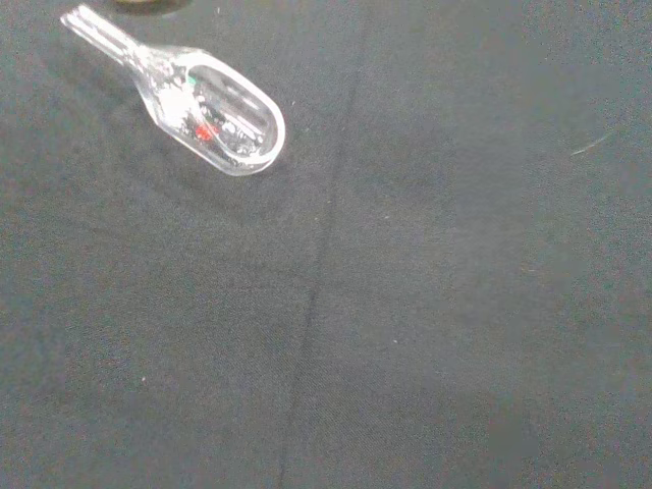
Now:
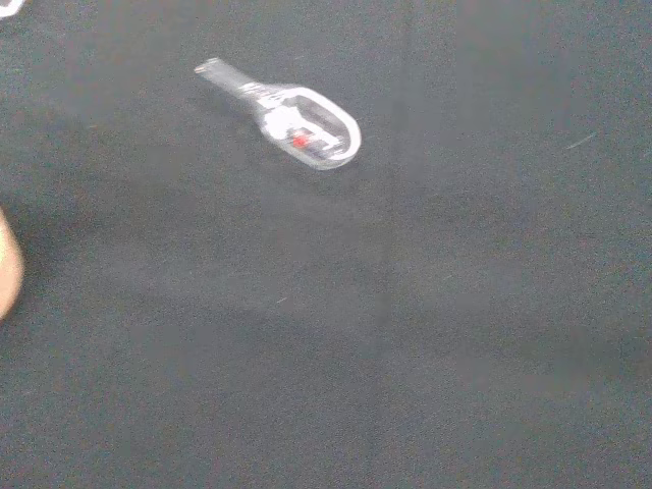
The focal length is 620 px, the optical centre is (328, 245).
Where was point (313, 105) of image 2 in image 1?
[224, 81]
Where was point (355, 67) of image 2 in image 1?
[294, 30]
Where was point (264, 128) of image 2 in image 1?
[153, 110]
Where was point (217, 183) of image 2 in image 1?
[71, 191]
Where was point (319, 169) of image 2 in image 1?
[229, 174]
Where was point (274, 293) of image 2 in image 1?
[138, 367]
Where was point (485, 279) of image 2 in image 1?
[451, 343]
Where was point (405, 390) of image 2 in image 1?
out of view
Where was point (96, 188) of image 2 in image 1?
out of view
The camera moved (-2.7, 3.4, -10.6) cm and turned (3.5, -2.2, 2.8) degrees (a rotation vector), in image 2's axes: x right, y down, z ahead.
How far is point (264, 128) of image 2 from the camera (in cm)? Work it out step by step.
In image 1: (153, 110)
Lens distortion: small
With the camera's turn undone = (153, 110) rotated by (-3.5, 2.2, -2.8) degrees = (175, 158)
Parallax in x = 175 - 264 = -89 px
Pixels from centre = 175 - 328 = -153 px
Depth = (focal length · move right - pixels from centre · move ahead) / parallax = (620 · (-2.7) - (-153) · (-10.6)) / (-89) = (-1674 - 1621.8) / (-89) = -3295.8 / (-89) = 37.0 cm
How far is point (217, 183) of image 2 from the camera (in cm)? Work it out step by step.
In image 1: (71, 191)
Lens distortion: small
With the camera's turn undone = (71, 191) rotated by (-3.5, 2.2, -2.8) degrees = (98, 241)
Parallax in x = 98 - 217 = -119 px
Pixels from centre = 98 - 328 = -230 px
Depth = (focal length · move right - pixels from centre · move ahead) / parallax = (620 · (-2.7) - (-230) · (-10.6)) / (-119) = (-1674 - 2438) / (-119) = -4112 / (-119) = 34.6 cm
